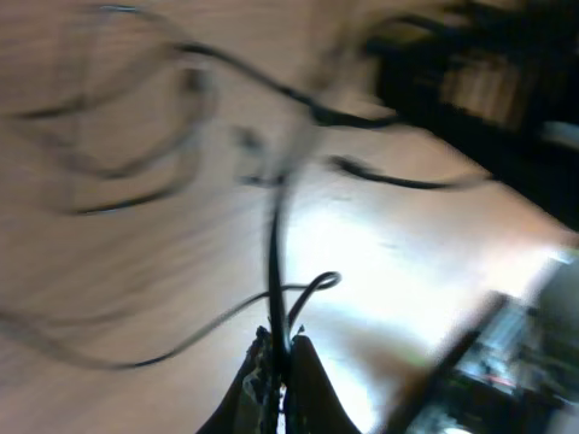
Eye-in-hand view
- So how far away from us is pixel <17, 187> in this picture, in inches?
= 9.4
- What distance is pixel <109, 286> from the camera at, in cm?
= 27.4
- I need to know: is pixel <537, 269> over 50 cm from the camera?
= yes
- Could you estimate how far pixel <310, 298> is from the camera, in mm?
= 388
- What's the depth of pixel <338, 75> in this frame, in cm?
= 38.5
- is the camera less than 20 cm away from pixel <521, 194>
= yes
